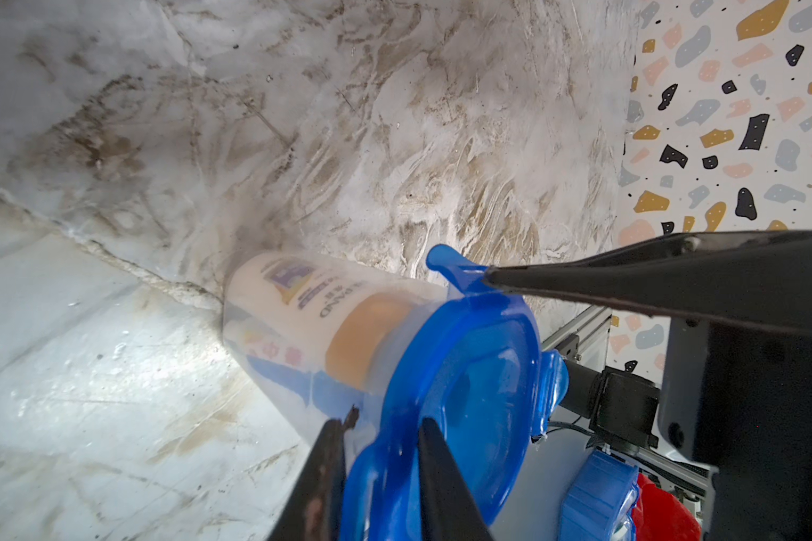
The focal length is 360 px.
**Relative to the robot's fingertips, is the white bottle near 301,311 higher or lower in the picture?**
higher

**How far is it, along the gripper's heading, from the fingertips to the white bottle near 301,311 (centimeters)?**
5.5 centimeters

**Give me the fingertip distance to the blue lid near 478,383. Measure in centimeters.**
4.1 centimeters

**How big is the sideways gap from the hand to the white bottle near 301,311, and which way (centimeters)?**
left: 3.4 centimeters

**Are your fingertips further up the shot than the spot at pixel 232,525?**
yes

